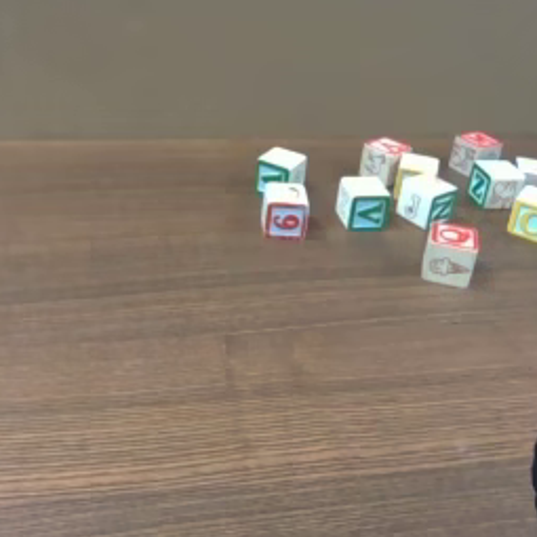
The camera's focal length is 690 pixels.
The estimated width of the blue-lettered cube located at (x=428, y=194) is 4.1 cm.
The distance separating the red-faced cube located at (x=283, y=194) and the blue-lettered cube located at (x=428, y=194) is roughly 11.2 cm.
